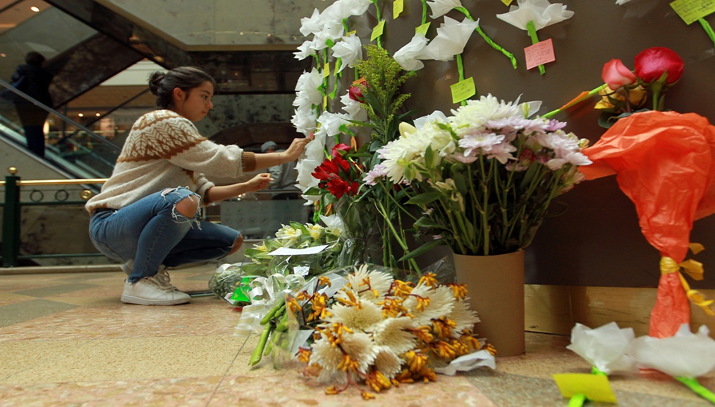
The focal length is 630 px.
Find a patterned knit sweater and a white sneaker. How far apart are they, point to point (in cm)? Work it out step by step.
Patterned knit sweater: pixel (167, 161), depth ≈ 228.0 cm
White sneaker: pixel (153, 292), depth ≈ 224.7 cm
Difference across the image ≈ 46.9 cm
Depth difference = 228.0 − 224.7 = 3.3 cm
Distance = √(difference across the image² + depth difference²) = √(46.9² + 3.3²) = 47.0 cm
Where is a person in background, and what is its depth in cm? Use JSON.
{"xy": [172, 190], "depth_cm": 220.5}
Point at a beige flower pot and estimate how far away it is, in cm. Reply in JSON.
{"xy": [496, 298], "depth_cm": 139.4}
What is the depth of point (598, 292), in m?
1.519
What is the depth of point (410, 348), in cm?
126.1
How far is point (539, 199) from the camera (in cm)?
140.1
